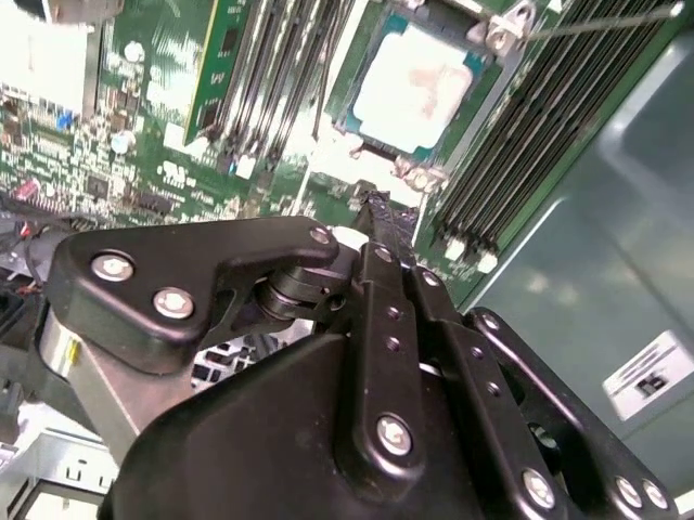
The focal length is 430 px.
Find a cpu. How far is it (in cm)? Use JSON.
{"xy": [418, 91], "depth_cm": 18.9}
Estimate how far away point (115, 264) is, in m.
0.071
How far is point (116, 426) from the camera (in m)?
0.064
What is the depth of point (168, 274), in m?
0.076
